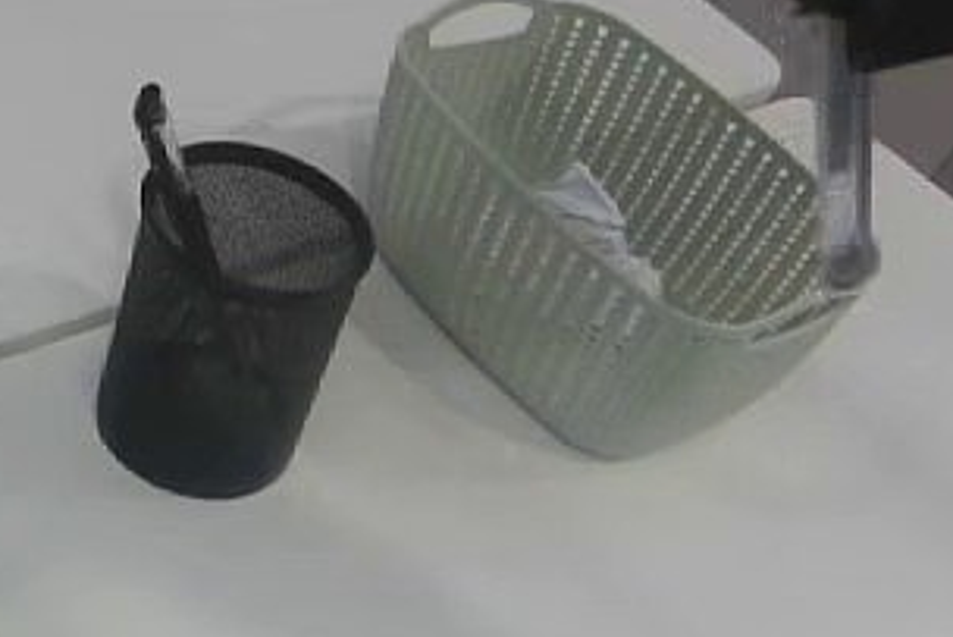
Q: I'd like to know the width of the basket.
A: It's about 0.210 metres across.
